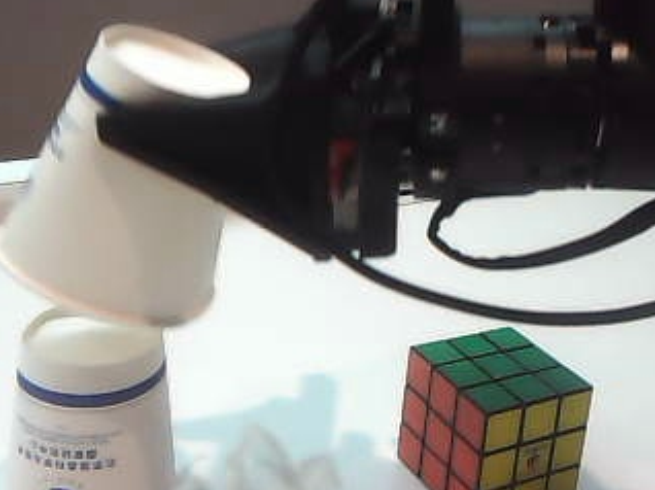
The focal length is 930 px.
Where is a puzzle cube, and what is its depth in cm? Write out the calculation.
Pixel: (491, 435)
Edge pixels: (403, 419), (583, 440)
Size in the image = √((583 - 403)² + (440 - 419)²) = 181 px
Physical size ≈ 7.6 cm
Depth = focal length × physical size / size in the image = 930 × 7.6 / 181 = 39.0 cm
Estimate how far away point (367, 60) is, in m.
0.283
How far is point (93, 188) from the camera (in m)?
0.301
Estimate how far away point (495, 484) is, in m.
0.381
